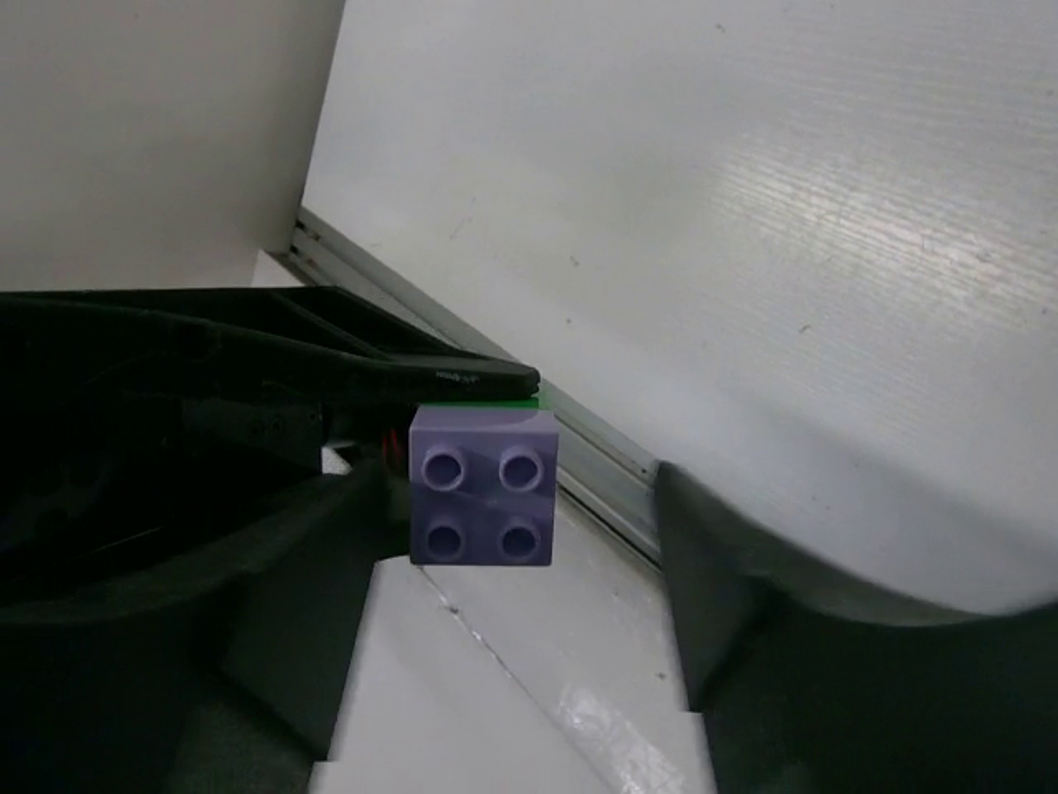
Judging by the image, how wide do you think the lavender lego at pixel (483, 463) is, in cm?
=> 3.2
The lavender lego at pixel (483, 463) is how far from the camera, in cm?
=> 14.2
